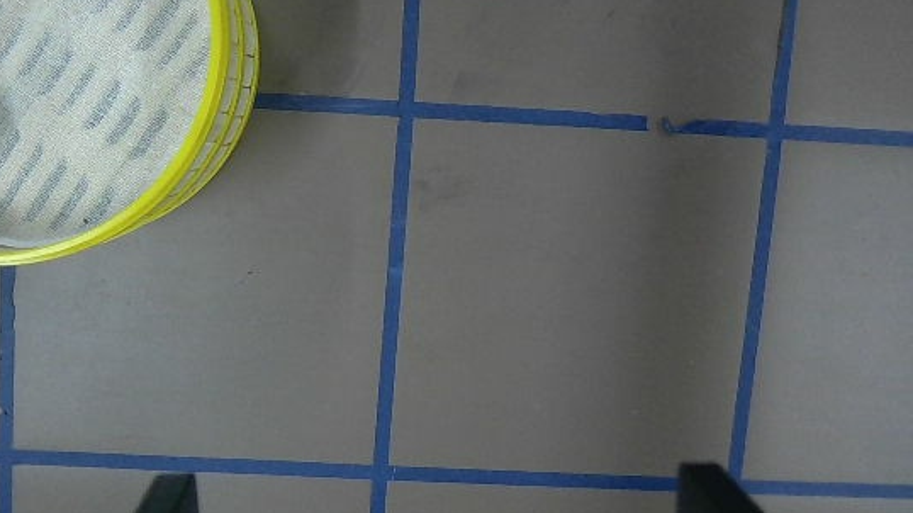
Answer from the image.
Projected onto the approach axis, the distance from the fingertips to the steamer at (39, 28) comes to 248 millimetres.
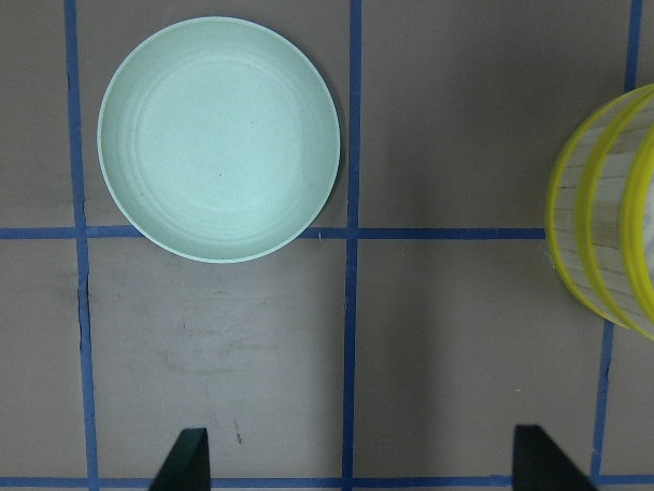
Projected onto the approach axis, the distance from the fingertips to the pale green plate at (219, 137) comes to 289 millimetres.
